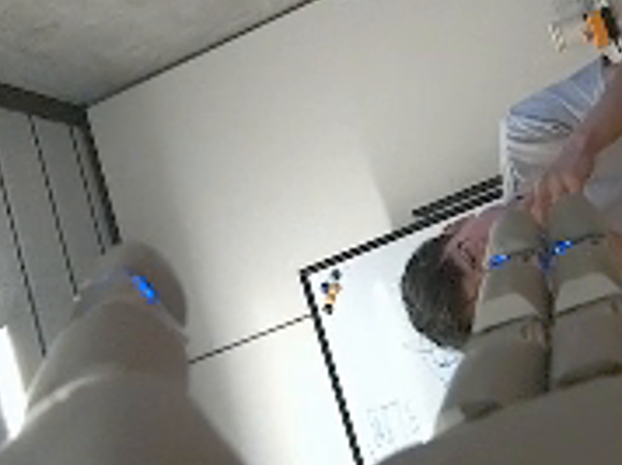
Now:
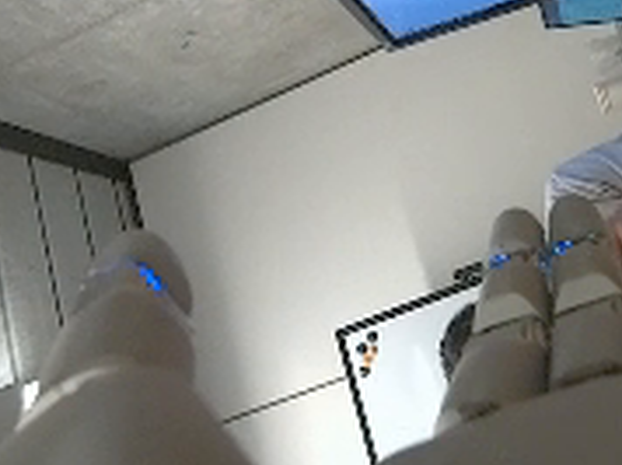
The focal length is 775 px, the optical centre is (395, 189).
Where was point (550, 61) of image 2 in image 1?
[505, 1]
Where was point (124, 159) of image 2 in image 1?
[80, 103]
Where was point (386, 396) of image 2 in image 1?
[351, 335]
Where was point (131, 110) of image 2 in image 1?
[85, 53]
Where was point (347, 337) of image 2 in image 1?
[310, 276]
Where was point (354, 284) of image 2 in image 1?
[316, 224]
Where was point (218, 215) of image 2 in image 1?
[178, 159]
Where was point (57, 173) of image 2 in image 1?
[13, 119]
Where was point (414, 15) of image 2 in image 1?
out of view
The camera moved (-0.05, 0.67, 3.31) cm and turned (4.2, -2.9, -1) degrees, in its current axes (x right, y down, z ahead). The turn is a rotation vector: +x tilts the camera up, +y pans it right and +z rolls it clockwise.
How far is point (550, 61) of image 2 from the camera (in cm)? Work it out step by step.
In image 1: (505, 1)
Lens distortion: small, but non-square pixels can throw off triangulation
Depth ≈ 232.4 cm
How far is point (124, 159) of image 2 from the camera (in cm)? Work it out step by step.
In image 1: (80, 103)
Lens distortion: small, but non-square pixels can throw off triangulation
Depth ≈ 263.4 cm
